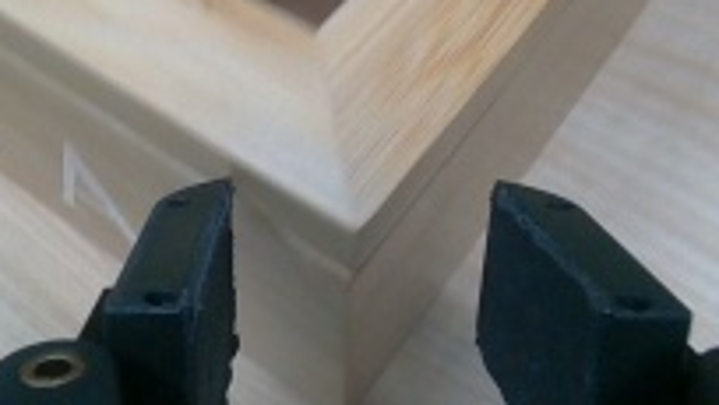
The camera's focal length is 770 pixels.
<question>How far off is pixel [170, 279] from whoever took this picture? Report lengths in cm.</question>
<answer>7.6 centimetres</answer>
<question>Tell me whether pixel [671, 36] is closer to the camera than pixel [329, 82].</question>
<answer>Nope</answer>
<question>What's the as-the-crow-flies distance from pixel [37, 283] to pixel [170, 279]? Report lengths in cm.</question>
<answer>12.2 centimetres</answer>
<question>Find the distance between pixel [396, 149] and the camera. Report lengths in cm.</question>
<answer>11.6 centimetres</answer>
